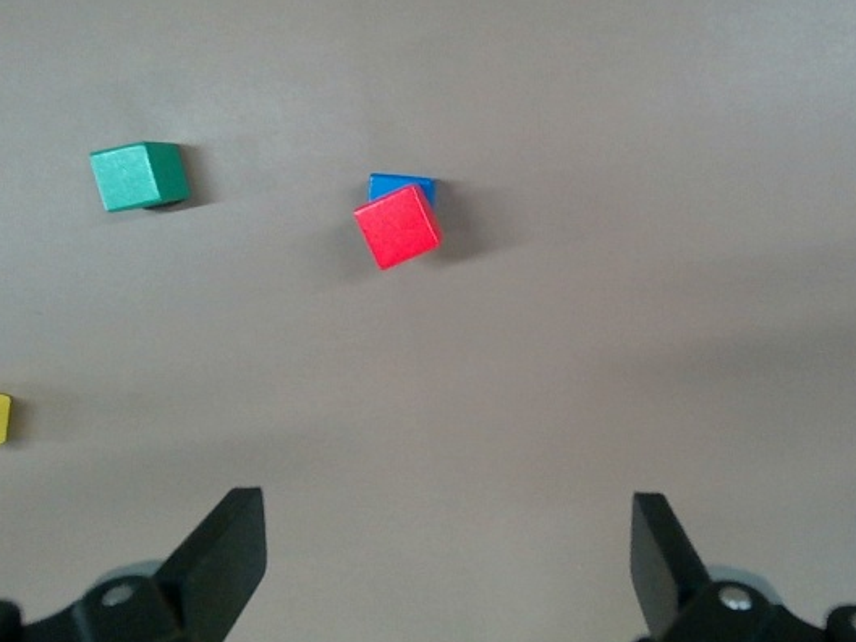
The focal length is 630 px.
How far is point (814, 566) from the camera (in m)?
0.598
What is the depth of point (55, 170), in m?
0.555
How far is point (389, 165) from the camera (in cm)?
54.9
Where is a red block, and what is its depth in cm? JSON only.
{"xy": [397, 222], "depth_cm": 46.5}
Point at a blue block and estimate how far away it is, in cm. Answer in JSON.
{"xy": [382, 181], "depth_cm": 50.7}
